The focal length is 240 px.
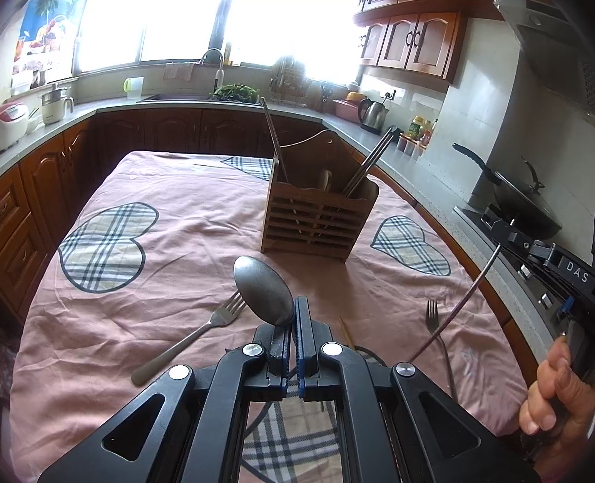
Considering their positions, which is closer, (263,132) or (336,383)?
(336,383)

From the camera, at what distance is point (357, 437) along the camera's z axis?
3.9cm

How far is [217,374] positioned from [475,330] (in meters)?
0.43

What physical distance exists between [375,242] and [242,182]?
12.15 inches

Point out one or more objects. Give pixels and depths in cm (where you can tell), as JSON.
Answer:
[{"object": "kettle", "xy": [372, 114], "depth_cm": 137.1}, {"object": "pink tablecloth", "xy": [178, 206], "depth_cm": 38.7}, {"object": "wok", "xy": [520, 199]}, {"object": "metal spoon", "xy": [263, 291], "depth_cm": 8.5}, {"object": "rice cooker", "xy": [9, 125]}, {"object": "wooden chopstick", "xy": [346, 331], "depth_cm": 27.3}]

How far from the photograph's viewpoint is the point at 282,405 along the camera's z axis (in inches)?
7.48

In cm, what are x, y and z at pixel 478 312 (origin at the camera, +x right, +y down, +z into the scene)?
(36.4, 13.9, 35.7)

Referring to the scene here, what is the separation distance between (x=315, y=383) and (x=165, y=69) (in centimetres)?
201.9

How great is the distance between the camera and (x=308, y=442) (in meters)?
0.16

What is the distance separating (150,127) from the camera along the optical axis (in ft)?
3.50

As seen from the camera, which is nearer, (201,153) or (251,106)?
(251,106)

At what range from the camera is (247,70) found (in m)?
1.42

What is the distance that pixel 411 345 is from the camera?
0.28 m

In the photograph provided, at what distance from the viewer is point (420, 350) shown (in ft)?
0.89

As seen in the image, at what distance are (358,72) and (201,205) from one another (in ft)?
6.96

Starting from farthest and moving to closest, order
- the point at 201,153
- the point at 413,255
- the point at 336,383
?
the point at 201,153
the point at 413,255
the point at 336,383

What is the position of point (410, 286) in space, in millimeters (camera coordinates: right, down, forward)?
(197, 77, 374)

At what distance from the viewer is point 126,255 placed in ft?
0.88
